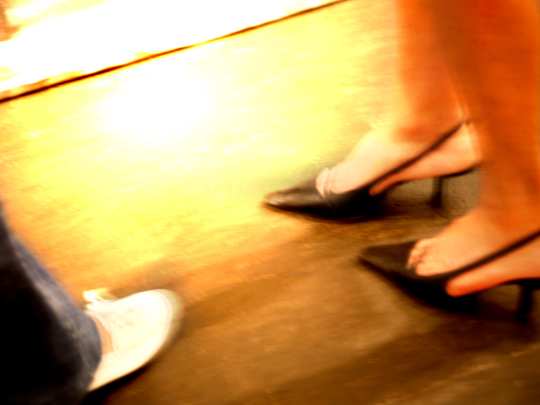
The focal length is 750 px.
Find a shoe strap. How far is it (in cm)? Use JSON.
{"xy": [498, 252], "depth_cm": 83.1}
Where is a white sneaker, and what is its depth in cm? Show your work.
Position in the image: (133, 330)
Opposite edges: (89, 390), (166, 290)
Span in pixels = √((166 - 89)² + (390 - 290)²) = 126 px
Physical span ≈ 14.9 cm
Depth = focal length · physical span / span in pixels = 750 · 14.9 / 126 = 88.7 cm
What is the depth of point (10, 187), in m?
1.171
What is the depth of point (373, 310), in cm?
90.0
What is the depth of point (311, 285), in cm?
94.5
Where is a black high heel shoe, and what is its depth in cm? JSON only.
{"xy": [437, 282], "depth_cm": 87.5}
